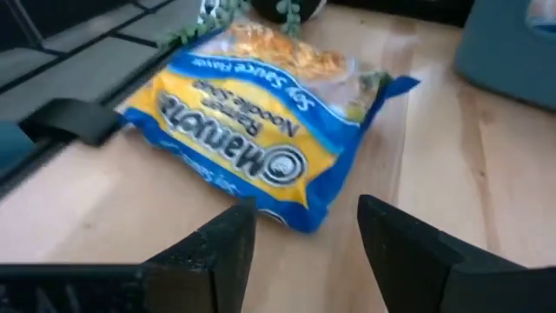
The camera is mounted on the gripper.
[INFO] forward distance from the fingertips along the gripper's pointing direction to the orange-and-yellow crinkly plastic Maruchan packet at (259, 104): 5.0 cm
[INFO] side shift to align with the orange-and-yellow crinkly plastic Maruchan packet at (259, 104): 2.1 cm to the left
[INFO] vertical TCP jog to the orange-and-yellow crinkly plastic Maruchan packet at (259, 104) in wrist frame: 3.0 cm up
